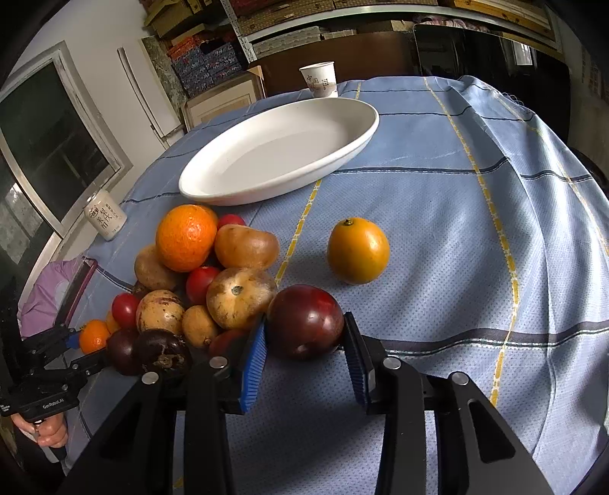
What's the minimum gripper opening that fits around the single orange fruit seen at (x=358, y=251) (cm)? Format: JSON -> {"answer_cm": 3.6}
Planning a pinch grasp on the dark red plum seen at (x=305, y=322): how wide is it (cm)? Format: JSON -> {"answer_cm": 3.7}
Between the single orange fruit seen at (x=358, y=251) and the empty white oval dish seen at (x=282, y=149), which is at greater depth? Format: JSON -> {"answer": "empty white oval dish"}
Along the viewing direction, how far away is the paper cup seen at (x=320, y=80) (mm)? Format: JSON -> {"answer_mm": 371}
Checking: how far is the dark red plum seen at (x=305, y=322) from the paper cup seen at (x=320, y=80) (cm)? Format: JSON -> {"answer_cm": 47.4}
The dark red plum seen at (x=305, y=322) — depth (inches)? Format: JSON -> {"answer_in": 4.0}
